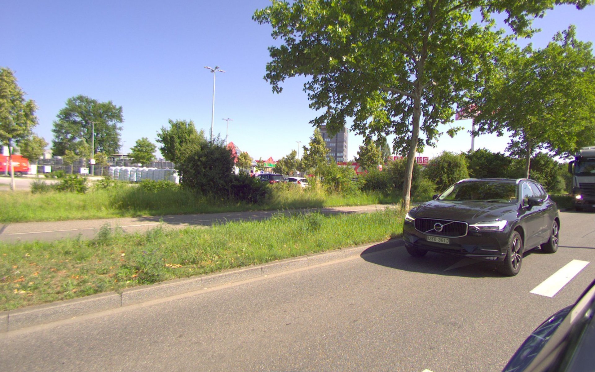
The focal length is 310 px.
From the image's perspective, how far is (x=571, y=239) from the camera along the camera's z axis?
27.6ft

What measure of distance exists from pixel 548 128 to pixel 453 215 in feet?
67.0

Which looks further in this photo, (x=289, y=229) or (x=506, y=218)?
(x=289, y=229)

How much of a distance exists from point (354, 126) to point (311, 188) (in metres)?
6.81

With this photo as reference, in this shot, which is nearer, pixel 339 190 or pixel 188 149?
pixel 188 149

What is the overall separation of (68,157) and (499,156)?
73.3 metres

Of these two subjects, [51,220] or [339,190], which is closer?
[51,220]

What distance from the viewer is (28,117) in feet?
52.3

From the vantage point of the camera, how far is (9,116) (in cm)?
1599

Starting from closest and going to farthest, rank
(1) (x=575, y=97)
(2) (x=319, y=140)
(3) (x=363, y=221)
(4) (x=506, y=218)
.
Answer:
(4) (x=506, y=218), (3) (x=363, y=221), (1) (x=575, y=97), (2) (x=319, y=140)

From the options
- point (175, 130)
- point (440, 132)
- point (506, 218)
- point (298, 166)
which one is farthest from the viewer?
point (298, 166)

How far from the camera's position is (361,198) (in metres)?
20.1

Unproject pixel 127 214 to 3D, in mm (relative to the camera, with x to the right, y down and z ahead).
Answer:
(-5930, 1090, 10982)

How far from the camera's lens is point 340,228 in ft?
24.7

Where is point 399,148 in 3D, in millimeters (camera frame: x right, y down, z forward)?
(4860, -1476, 14076)

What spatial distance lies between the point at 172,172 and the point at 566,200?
2360cm

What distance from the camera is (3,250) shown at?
18.7 ft

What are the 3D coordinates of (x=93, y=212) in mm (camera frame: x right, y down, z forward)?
(-6950, 1004, 10690)

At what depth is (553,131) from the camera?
23.0 m

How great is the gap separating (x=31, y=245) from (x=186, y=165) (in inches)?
353

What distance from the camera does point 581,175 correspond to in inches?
722

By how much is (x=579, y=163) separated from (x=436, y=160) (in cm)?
1079

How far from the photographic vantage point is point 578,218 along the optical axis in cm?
1406
